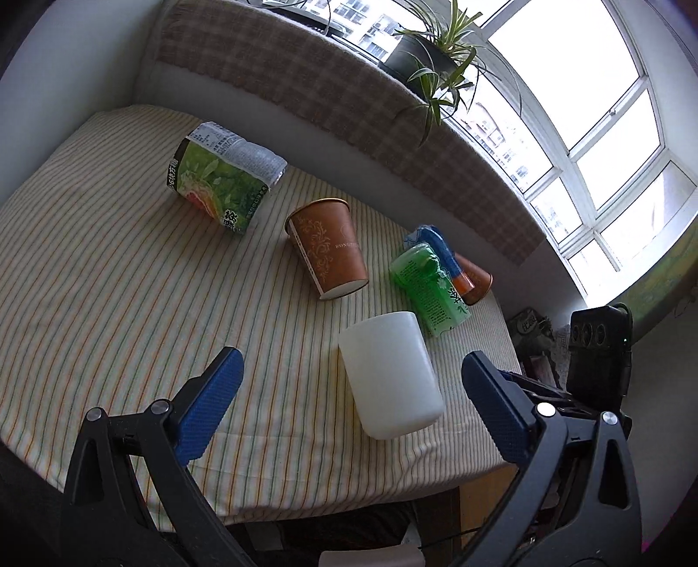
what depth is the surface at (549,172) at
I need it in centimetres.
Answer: 119 cm
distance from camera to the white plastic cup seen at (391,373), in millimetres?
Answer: 190 mm
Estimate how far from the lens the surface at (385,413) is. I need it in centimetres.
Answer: 18 cm
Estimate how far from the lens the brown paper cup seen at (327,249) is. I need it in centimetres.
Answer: 24 cm
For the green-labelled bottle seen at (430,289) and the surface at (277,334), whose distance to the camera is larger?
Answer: the green-labelled bottle seen at (430,289)
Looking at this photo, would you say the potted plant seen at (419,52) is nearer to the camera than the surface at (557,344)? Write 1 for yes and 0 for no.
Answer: 1
